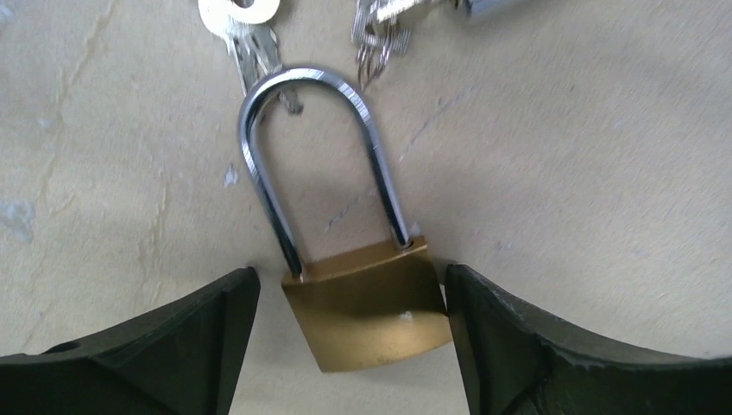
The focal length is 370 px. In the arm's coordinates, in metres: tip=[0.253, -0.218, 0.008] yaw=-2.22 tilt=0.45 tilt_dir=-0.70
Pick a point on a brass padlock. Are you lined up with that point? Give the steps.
Brass padlock: at (371, 310)
Where the gripper would land: (352, 273)
Gap right in the picture ~ 0.007 m
Gap up in the picture ~ -0.011 m
Picture right, in the arm's axes = (cos(yaw), sin(yaw)) = (cos(-2.22), sin(-2.22)) = (-0.605, -0.797)
Picture up, in the arm's axes = (-sin(yaw), cos(yaw)) = (0.797, -0.605)
Move = gap right * picture right + gap up * picture up = 0.007 * (-0.605, -0.797) + (-0.011) * (0.797, -0.605) = (-0.013, 0.001) m
New position = tip + move = (0.253, -0.218) + (-0.013, 0.001) = (0.240, -0.217) m
Length of the move = sqrt((-0.013)**2 + 0.001**2) = 0.013 m
Lined up (within 0.02 m)? 0.013 < 0.02, so yes
